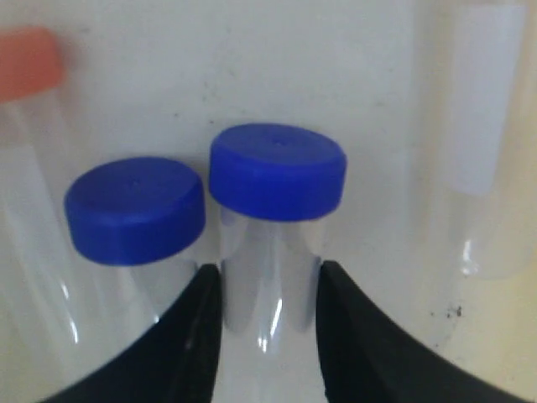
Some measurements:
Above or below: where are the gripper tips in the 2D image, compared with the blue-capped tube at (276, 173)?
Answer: below
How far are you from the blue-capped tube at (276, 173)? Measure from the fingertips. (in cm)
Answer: 4.8
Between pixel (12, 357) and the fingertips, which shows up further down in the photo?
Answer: pixel (12, 357)
